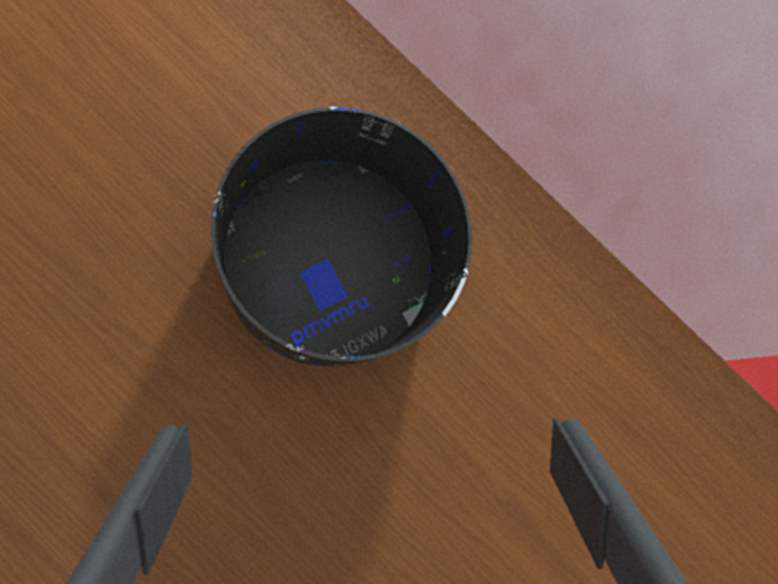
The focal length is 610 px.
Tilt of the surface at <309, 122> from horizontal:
89°
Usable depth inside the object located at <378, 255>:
9.0 centimeters
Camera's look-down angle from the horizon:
73°
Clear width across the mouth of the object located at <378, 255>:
18.4 centimeters
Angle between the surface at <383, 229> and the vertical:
90°
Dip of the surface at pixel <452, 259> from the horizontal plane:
89°
